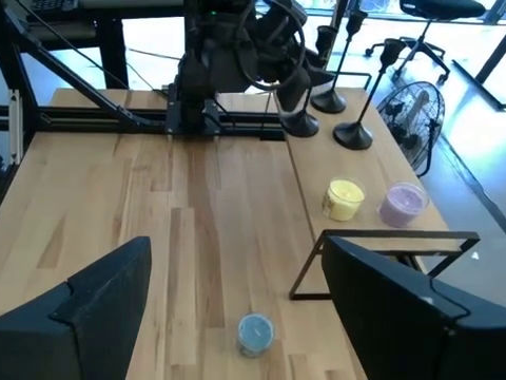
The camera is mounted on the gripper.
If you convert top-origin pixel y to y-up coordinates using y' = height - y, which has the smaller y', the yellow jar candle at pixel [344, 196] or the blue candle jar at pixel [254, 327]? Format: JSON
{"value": "the blue candle jar"}
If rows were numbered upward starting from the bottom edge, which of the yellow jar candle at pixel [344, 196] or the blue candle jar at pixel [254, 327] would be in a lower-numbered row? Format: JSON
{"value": "the blue candle jar"}
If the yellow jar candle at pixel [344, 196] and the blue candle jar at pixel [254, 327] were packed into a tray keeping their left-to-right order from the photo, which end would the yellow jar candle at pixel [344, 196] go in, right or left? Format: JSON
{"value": "right"}
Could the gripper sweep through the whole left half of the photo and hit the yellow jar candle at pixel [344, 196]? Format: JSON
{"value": "no"}
